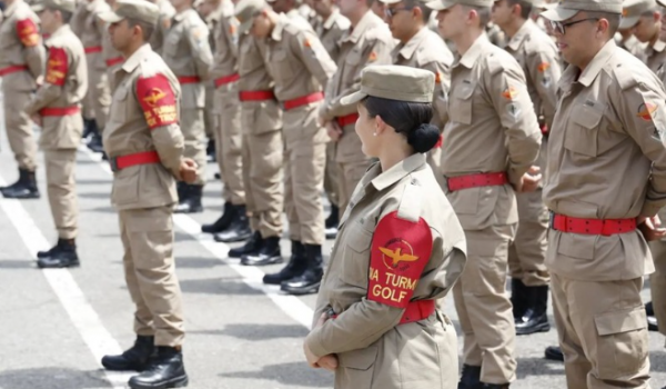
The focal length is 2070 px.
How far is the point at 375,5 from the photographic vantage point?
15566mm

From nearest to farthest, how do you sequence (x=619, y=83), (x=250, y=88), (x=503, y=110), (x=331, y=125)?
(x=619, y=83) < (x=503, y=110) < (x=331, y=125) < (x=250, y=88)

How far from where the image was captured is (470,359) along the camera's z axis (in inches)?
469

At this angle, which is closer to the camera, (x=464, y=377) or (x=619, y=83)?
(x=619, y=83)

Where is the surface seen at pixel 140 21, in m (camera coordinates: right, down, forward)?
(-1.15, -1.03, 12.34)

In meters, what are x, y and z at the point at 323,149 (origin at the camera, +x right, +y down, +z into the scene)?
(-0.08, -0.37, 16.97)

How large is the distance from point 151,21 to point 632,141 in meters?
3.97

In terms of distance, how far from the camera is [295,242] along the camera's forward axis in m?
17.0

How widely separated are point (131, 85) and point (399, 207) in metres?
5.24

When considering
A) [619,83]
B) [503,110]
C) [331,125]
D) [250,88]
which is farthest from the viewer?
[250,88]

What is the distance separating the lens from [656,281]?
39.8ft

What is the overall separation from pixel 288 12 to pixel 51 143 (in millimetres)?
2373

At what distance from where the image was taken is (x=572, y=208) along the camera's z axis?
952 centimetres

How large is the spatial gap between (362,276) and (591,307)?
2.49 metres

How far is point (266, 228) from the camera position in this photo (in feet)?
58.7

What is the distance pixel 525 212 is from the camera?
14538 mm

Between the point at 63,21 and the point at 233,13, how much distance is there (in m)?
1.64

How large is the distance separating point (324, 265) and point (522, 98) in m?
6.76

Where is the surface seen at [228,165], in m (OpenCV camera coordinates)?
(-1.02, -0.29, 20.11)

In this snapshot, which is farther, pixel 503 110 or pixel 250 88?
pixel 250 88

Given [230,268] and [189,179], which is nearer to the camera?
[189,179]

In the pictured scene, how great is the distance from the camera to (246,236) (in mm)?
19887

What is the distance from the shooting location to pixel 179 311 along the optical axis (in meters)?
12.1
